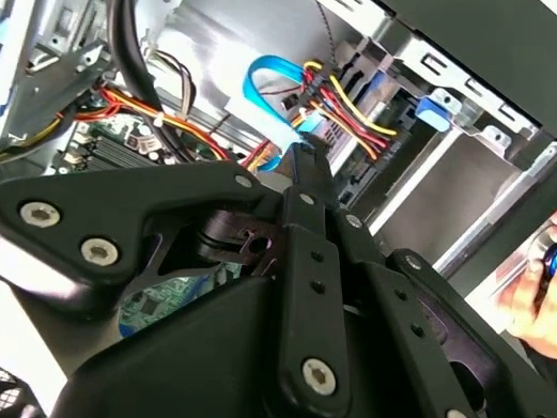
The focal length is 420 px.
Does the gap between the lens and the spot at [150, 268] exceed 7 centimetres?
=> Yes.
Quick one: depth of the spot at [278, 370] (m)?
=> 0.063 metres.
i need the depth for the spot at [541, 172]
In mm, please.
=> 212 millimetres.
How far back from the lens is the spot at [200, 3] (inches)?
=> 12.4 inches.
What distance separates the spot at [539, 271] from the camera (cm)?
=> 44.1 centimetres.
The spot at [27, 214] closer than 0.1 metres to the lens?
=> Yes.
